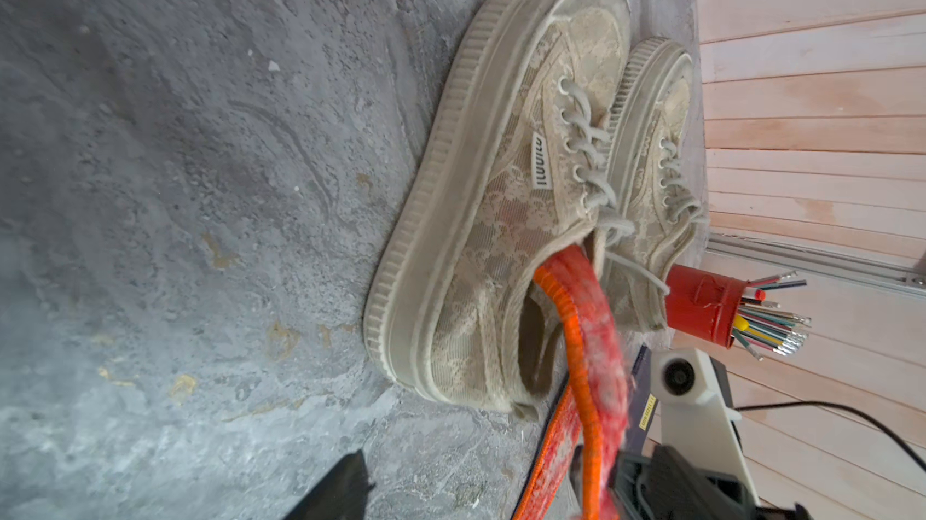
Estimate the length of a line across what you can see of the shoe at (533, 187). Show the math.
Real span ≈ 9.0 cm
Endpoints: (425, 149), (598, 210)
Span in pixels = √((598 - 425)² + (210 - 149)²) = 183 px
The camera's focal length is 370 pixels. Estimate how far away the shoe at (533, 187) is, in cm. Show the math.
Depth = focal length · real span / span in pixels = 370 · 9.0 / 183 = 18.2 cm
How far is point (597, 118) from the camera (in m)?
0.223
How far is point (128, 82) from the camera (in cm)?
10.7
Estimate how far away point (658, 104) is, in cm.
29.7
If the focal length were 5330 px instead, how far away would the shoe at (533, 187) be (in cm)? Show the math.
Depth = focal length · real span / span in pixels = 5330 · 9.0 / 183 = 262.1 cm
